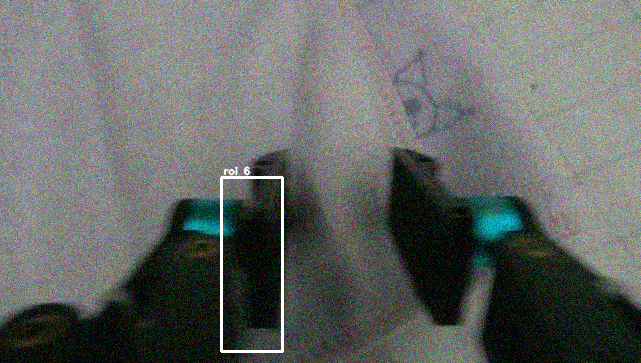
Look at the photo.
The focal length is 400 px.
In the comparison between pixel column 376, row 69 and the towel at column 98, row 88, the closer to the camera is pixel column 376, row 69.
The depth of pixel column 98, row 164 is 12.7 cm.
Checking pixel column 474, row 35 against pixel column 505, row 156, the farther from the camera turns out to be pixel column 474, row 35.
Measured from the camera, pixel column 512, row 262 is 6.7 cm away.
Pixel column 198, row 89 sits 13.3 cm from the camera.
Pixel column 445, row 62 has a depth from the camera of 11.5 cm.
